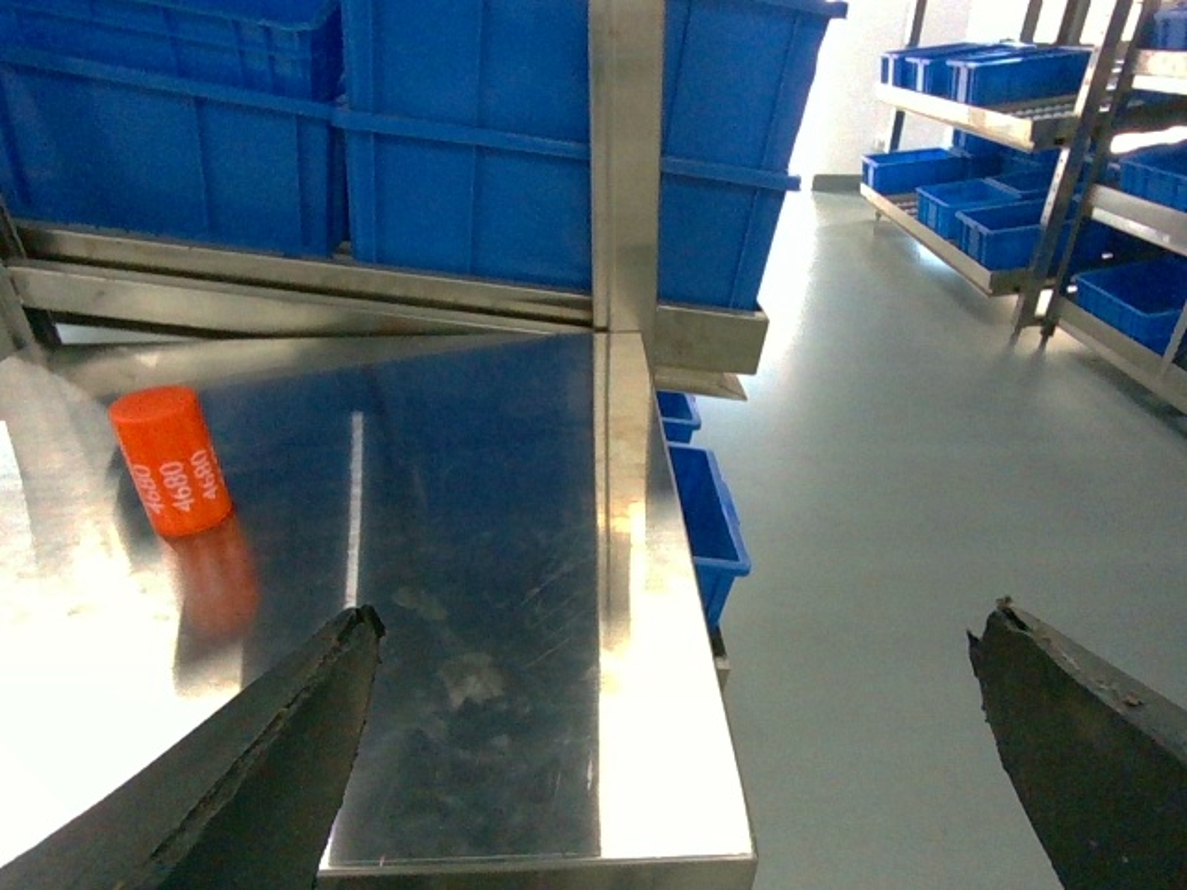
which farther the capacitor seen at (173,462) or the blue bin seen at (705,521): the blue bin
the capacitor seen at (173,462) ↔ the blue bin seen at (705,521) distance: 924 mm
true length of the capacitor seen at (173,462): 94 mm
